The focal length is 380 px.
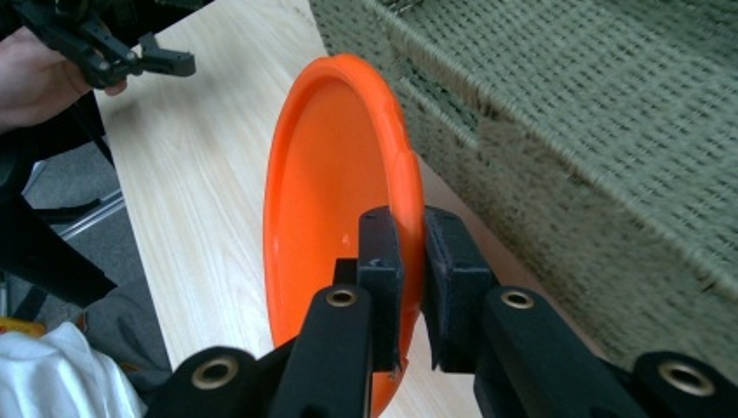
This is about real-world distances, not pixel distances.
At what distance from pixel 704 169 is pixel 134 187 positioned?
481 millimetres

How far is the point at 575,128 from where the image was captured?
29.5cm

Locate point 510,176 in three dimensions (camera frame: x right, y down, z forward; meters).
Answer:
(0.077, -0.017, 0.204)

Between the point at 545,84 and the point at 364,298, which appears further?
the point at 545,84

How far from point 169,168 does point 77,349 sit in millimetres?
204

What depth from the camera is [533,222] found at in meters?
0.210

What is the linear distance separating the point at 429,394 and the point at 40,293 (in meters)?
1.482

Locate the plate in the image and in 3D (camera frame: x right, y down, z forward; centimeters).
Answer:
(336, 201), at (-1.7, -0.4, 20.8)

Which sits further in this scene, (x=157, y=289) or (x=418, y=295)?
(x=157, y=289)

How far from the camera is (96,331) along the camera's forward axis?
15.83 inches

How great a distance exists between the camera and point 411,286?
0.298ft

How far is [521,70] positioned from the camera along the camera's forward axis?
1.091 ft

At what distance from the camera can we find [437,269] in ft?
0.259

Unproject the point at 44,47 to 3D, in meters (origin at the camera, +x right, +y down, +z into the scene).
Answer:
(-0.275, -0.137, 0.319)

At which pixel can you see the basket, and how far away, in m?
[590,138], 0.287 m

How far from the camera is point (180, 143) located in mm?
394

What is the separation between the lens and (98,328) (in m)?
0.405

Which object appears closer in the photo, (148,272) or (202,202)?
(148,272)

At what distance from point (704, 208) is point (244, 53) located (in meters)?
0.455
